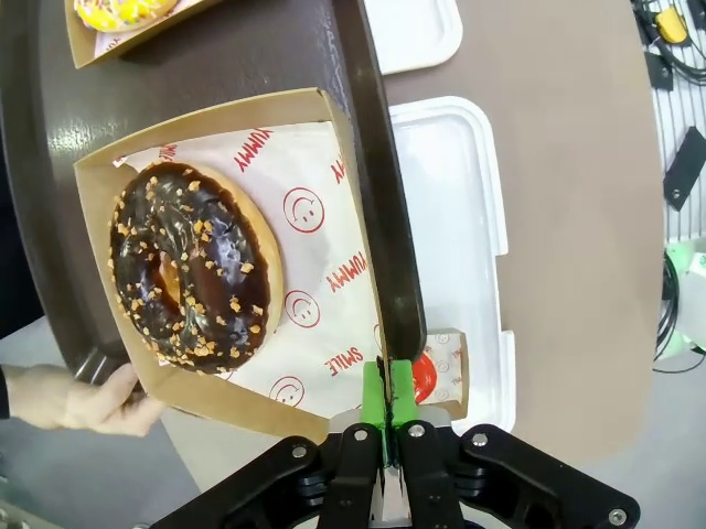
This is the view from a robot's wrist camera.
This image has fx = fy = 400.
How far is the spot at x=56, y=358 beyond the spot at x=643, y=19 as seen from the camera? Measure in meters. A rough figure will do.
1.29

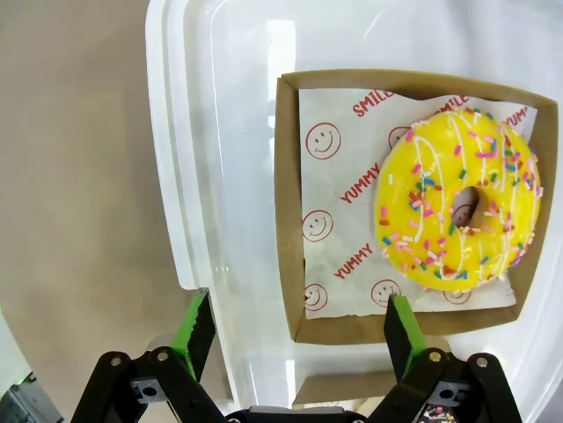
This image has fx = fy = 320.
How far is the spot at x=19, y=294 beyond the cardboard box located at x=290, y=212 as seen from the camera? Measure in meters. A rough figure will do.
0.07

